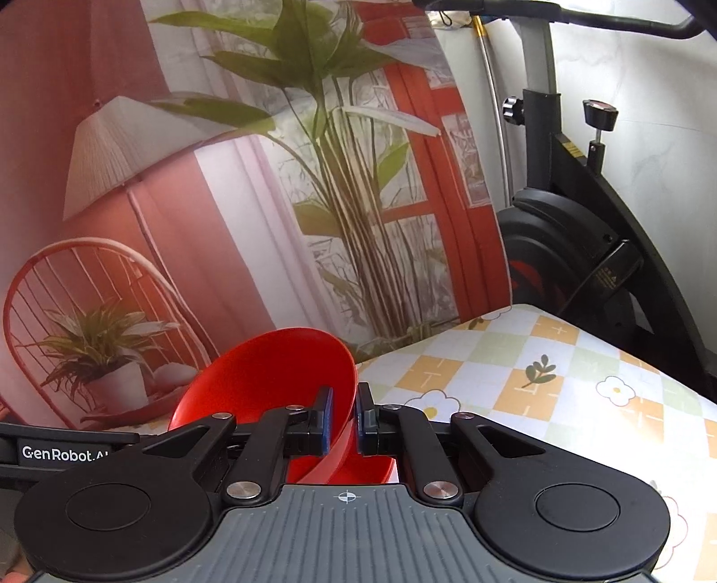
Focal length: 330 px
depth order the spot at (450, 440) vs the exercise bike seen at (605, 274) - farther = exercise bike seen at (605, 274)
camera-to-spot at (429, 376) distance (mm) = 339
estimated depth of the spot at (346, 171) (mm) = 431
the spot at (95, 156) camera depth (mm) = 331
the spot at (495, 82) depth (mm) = 675
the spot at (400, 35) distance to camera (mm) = 356
